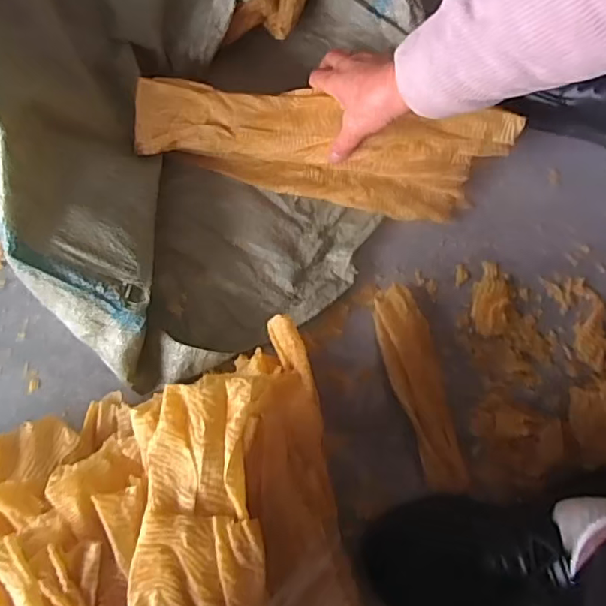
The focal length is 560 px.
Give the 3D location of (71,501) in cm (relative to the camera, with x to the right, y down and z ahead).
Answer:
(-13.9, 11.5, 34.0)

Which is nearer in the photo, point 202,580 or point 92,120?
point 202,580

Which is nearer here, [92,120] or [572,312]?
[92,120]

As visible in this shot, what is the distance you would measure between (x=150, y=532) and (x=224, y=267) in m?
0.270

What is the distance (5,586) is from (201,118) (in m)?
0.397

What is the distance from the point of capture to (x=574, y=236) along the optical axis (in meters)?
0.601

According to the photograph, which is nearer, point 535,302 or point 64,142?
point 64,142

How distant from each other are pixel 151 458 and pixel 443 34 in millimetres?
338

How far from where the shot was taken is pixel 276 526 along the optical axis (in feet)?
1.255

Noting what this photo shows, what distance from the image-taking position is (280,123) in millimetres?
542

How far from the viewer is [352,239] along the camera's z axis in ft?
1.875

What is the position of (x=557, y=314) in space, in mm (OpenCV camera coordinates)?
(248, 6, 585)

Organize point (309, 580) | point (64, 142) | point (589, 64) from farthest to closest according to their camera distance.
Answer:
1. point (64, 142)
2. point (309, 580)
3. point (589, 64)

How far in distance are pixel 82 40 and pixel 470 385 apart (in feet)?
1.615

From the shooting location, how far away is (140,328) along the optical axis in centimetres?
47.8

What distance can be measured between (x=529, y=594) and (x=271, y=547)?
0.220m

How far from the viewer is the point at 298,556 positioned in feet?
1.274

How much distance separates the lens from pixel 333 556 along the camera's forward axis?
0.416m

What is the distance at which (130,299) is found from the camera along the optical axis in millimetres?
475

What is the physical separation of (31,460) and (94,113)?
0.309m

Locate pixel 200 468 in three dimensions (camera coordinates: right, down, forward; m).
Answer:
(-0.063, 0.095, 0.345)

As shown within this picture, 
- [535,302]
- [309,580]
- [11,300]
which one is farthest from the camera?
[535,302]

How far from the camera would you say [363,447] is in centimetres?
54.5
